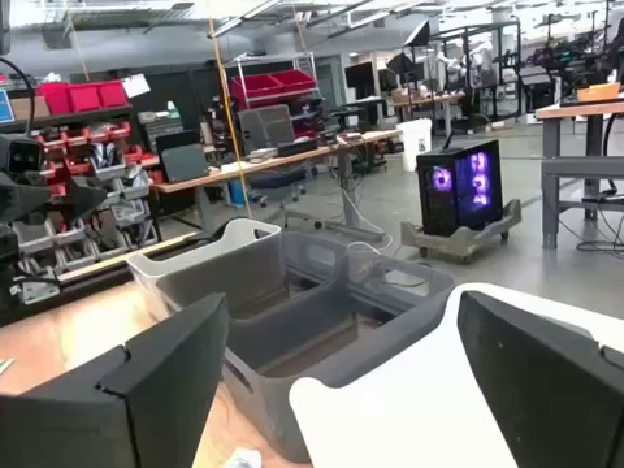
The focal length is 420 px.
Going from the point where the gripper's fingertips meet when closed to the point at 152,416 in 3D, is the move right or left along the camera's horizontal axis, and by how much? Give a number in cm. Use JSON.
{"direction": "left", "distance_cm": 3.2}

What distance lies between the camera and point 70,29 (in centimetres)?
378.7

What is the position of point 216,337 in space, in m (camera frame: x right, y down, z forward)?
(-0.021, 0.023, 0.093)

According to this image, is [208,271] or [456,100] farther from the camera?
[456,100]

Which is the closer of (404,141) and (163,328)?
(163,328)

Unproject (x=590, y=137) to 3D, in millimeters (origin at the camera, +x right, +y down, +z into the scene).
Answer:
(1498, -521, 2296)

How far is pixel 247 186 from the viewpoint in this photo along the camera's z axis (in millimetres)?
2781

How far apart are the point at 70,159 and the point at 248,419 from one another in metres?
1.863

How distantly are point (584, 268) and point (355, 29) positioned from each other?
3.537m

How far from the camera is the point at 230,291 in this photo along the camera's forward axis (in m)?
0.547

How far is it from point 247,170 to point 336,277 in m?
1.733

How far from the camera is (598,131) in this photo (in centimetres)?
226.7

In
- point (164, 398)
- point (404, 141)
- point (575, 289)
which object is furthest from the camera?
point (404, 141)

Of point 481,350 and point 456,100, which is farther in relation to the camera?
point 456,100

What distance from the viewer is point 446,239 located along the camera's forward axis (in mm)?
2247

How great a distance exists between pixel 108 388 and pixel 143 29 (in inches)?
186.57

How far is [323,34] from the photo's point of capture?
14.674 ft

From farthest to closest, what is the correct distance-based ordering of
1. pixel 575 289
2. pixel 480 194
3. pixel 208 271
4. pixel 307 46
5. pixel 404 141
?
pixel 307 46, pixel 404 141, pixel 480 194, pixel 575 289, pixel 208 271

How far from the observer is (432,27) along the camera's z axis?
14.613ft

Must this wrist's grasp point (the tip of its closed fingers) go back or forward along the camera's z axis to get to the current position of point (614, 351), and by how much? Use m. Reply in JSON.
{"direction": "back", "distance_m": 0.038}

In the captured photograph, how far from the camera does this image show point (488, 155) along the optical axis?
2.329 meters

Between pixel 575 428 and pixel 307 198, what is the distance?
3727 millimetres

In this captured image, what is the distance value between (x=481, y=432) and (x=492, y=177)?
7.733 ft

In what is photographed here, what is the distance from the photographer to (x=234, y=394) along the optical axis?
369 mm

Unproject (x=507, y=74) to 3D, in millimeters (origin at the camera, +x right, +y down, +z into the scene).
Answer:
(2043, -1667, 4452)

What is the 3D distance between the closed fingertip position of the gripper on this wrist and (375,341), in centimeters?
23.0

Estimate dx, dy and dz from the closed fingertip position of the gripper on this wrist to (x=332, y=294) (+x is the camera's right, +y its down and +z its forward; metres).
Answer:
(0.015, 0.049, 0.365)
